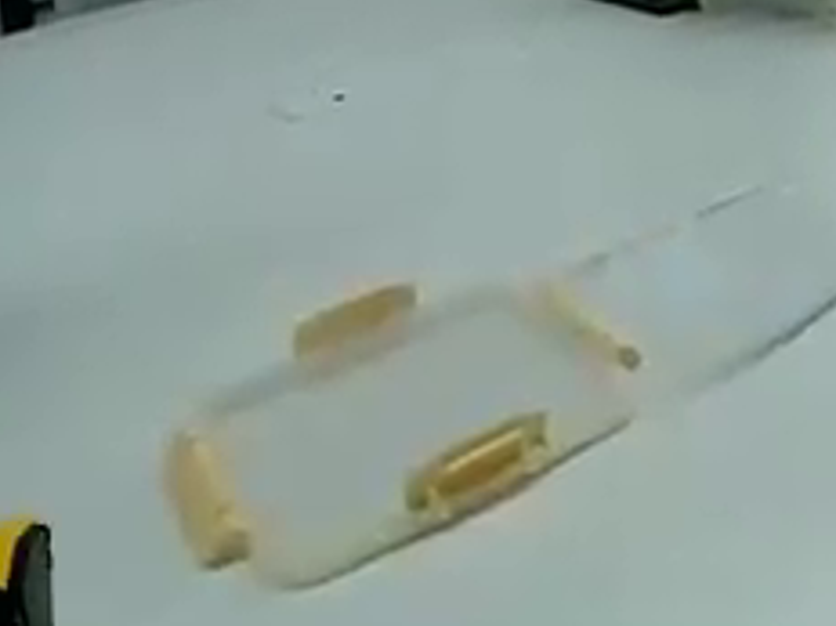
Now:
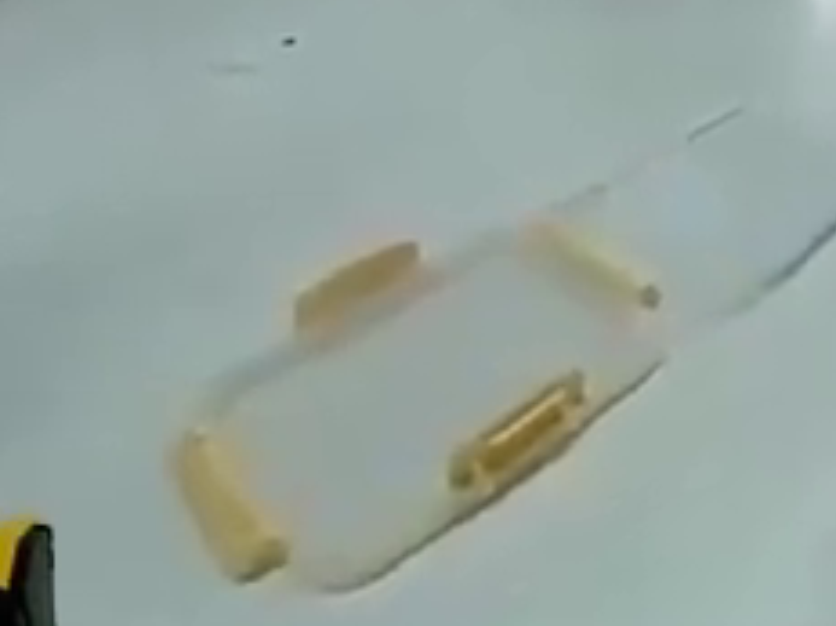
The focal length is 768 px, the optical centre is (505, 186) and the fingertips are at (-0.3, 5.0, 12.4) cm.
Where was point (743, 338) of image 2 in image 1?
[717, 403]
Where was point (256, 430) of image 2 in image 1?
[244, 446]
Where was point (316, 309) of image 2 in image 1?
[316, 338]
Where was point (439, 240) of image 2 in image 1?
[438, 287]
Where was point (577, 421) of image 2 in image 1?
[539, 461]
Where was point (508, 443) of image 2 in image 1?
[464, 471]
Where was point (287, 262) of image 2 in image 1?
[295, 293]
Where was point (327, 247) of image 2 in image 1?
[334, 283]
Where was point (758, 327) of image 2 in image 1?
[733, 394]
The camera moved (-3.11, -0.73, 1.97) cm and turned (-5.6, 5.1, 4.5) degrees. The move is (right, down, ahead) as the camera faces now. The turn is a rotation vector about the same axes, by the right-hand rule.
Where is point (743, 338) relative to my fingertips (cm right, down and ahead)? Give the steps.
Same point in image 1: (717, 403)
Lens distortion: significant, but it mostly cancels in the depth
Corrected for the turn = (717, 403) rotated by (5.6, -5.1, -4.5) degrees = (654, 306)
Disparity in x = 654 - 743 = -89 px
Pixels from centre = 654 - 505 = 149 px
Depth = (focal length × move right - pixels from centre × move ahead) / disparity = (768 × (-3.11) - 149 × 1.97) / (-89) = (-2388.48 - 293.53) / (-89) = -2682.01 / (-89) = 30.1 cm
Right of the camera ≈ 9.8 cm
Down from the camera ≈ 6.3 cm
From the fingertips = (right, down, depth) - fingertips = (9.8, 6.3, 30.1) - (-0.3, 5.0, 12.4) = (10.1, 1.3, 17.7) cm
Between the fingers? no
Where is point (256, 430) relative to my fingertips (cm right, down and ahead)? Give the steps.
Same point in image 1: (244, 446)
Lens distortion: significant, but it mostly cancels in the depth
Corrected for the turn = (244, 446) rotated by (5.6, -5.1, -4.5) degrees = (193, 394)
Disparity in x = 193 - 256 = -63 px
Pixels from centre = 193 - 505 = -312 px
Depth = (focal length × move right - pixels from centre × move ahead) / disparity = (768 × (-3.11) - (-312) × 1.97) / (-63) = (-2388.48 - (-614.64)) / (-63) = -1773.84 / (-63) = 28.2 cm
Right of the camera ≈ -9.9 cm
Down from the camera ≈ 9.7 cm
From the fingertips = (right, down, depth) - fingertips = (-9.9, 9.7, 28.2) - (-0.3, 5.0, 12.4) = (-9.6, 4.7, 15.8) cm
Between the fingers? no
